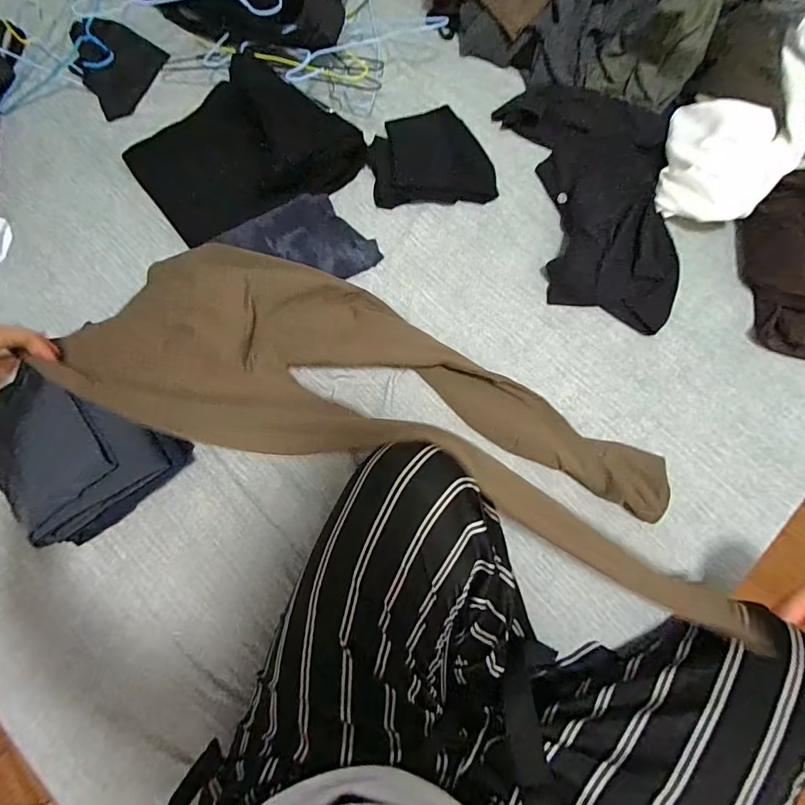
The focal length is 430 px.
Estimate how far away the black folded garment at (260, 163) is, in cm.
65.1
